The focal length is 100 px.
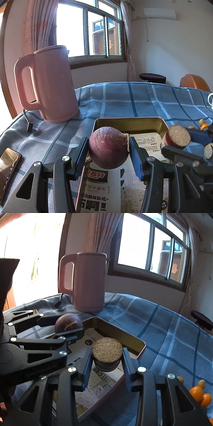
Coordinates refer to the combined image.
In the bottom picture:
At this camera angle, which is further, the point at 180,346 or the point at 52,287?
the point at 52,287

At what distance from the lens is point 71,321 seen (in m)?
0.145

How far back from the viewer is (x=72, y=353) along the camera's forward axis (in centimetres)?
19.6

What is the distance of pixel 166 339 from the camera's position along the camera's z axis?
0.870ft

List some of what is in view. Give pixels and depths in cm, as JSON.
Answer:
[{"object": "checked tablecloth", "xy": [166, 331], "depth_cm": 29.6}]

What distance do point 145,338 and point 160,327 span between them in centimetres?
8.3

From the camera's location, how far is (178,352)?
218mm

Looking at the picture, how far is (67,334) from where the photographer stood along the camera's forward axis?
0.411 ft

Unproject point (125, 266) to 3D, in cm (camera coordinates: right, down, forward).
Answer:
(24.5, -67.7, 113.0)

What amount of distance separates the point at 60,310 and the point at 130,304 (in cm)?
28.1

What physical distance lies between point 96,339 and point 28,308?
1.046 feet

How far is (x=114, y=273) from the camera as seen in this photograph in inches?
42.63

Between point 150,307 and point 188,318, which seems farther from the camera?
point 188,318

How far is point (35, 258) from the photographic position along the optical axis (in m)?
0.902

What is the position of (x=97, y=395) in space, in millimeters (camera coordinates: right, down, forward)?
(-15, 121, 125)

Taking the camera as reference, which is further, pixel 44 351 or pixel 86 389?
pixel 86 389

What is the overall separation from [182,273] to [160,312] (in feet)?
7.036

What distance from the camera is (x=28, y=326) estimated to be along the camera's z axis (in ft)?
0.397
